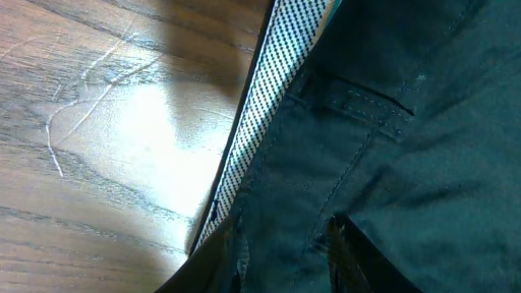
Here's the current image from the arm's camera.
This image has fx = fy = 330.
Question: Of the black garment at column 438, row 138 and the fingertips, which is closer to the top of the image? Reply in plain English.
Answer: The black garment at column 438, row 138 is closer to the top edge than the fingertips.

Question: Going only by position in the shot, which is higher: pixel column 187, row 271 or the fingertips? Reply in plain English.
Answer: The fingertips are higher in the shot.

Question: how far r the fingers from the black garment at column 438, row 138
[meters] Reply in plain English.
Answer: Straight-line range from the fingertips to the black garment at column 438, row 138: 0.084 m.

